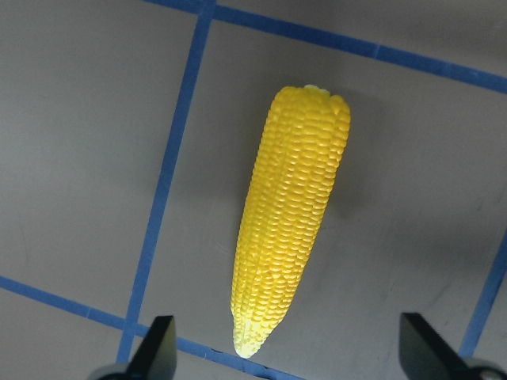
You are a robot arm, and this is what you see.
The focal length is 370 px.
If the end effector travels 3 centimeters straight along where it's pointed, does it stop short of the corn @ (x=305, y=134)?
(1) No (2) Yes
2
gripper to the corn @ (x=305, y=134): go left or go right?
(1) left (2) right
2
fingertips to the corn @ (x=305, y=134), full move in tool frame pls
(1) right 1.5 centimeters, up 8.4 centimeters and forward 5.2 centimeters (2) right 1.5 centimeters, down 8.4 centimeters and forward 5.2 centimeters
1
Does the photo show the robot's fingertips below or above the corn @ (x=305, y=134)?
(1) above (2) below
2
